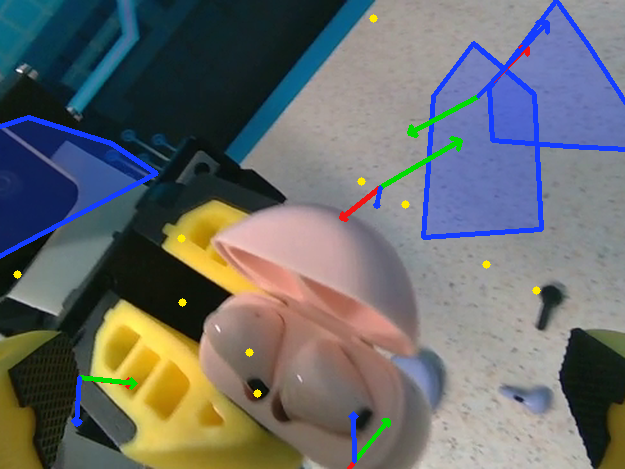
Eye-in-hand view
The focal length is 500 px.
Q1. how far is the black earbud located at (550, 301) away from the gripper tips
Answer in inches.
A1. I estimate 12.5 inches.

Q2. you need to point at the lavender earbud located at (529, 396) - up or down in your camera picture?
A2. That's a move down.

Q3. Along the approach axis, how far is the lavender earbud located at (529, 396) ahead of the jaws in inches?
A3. About 6.5 inches along the axis.

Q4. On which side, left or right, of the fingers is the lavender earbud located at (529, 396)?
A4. Should be right.

